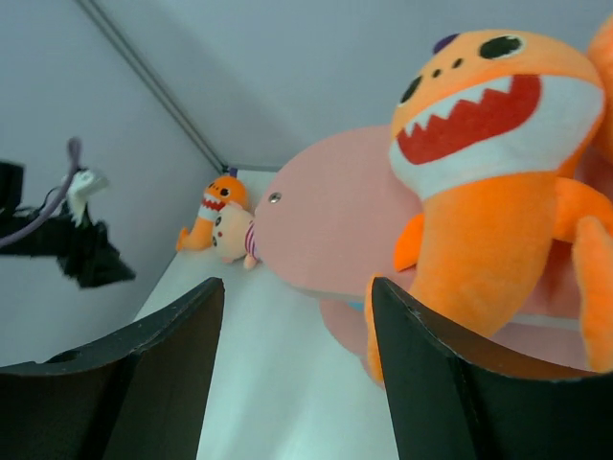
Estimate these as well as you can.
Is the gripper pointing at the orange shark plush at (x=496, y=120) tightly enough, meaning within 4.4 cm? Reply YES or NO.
NO
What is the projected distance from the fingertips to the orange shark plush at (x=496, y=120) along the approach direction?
3.3 in
